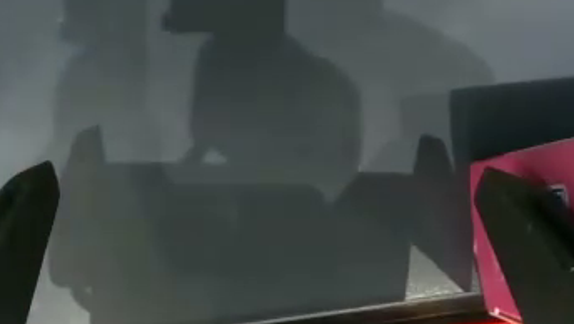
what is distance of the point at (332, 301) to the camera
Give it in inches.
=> 6.1 inches
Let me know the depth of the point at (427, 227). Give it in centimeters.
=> 16.0 centimeters
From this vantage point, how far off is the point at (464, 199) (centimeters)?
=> 16.2 centimeters
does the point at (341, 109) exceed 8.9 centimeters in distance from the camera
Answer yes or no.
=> Yes
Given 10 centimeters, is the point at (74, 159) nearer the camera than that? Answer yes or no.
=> No
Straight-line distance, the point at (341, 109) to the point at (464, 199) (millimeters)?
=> 44 millimeters
